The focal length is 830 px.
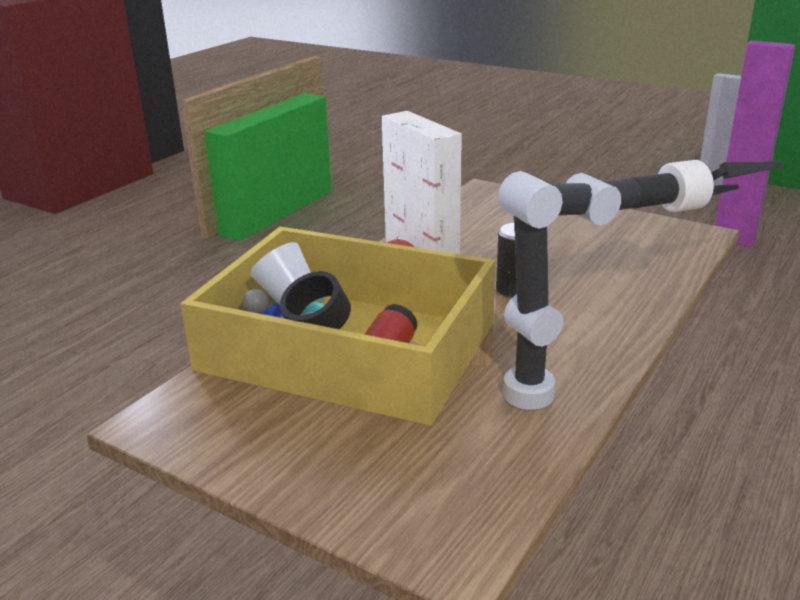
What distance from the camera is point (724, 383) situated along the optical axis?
8.303 ft

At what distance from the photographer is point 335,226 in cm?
363.0

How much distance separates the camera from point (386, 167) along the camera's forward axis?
1577mm

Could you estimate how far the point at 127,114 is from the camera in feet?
13.213

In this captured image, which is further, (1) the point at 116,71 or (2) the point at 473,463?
(1) the point at 116,71

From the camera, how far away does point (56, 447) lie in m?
2.330

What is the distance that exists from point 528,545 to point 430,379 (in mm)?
263

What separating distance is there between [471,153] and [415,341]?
321.5 centimetres

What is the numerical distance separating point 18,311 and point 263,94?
53.53 inches

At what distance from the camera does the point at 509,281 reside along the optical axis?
57.53 inches

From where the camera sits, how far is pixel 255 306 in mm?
1302

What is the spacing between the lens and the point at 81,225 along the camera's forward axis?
3.701 metres

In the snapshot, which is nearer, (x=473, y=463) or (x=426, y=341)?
(x=473, y=463)

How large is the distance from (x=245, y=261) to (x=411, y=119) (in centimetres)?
40.9

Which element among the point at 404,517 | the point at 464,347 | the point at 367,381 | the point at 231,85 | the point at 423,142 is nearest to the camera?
the point at 404,517

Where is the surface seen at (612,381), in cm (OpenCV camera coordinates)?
(32.0, 12.3, 125.1)

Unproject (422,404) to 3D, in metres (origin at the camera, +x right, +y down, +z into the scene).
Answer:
(0.031, 0.145, 1.153)
